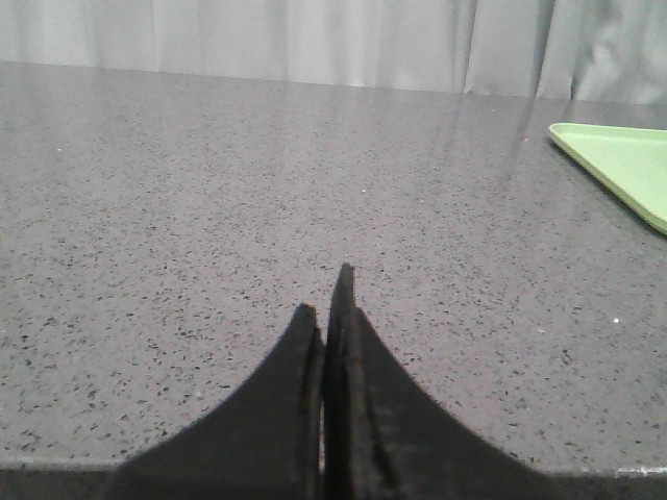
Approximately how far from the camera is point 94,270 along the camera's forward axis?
27.2cm

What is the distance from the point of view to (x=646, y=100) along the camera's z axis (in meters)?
0.780

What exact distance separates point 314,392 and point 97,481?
0.121m

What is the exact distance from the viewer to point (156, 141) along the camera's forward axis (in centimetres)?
46.6

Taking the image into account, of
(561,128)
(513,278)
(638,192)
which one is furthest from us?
(561,128)

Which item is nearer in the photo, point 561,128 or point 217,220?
point 217,220

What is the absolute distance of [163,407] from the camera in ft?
0.634

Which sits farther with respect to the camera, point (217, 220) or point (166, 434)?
point (217, 220)

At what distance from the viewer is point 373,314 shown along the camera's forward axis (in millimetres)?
254

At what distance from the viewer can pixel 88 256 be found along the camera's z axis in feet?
0.929

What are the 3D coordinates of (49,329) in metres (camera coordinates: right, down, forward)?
(-0.126, 0.046, 0.228)

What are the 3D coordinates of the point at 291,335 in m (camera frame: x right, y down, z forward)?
(-0.009, 0.022, 0.104)

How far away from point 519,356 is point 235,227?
0.603ft

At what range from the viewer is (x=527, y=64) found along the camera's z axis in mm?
746

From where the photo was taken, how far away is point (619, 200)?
16.16 inches

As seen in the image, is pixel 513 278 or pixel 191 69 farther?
pixel 191 69

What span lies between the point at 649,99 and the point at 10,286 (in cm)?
85.6

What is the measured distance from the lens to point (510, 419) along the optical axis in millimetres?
200

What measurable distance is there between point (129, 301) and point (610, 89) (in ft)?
2.517

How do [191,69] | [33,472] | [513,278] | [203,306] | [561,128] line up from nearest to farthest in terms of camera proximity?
[33,472] → [203,306] → [513,278] → [561,128] → [191,69]

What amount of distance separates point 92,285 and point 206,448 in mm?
225

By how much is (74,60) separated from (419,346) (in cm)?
69.2

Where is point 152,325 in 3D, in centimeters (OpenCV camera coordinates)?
(-8.3, 4.5, 23.5)
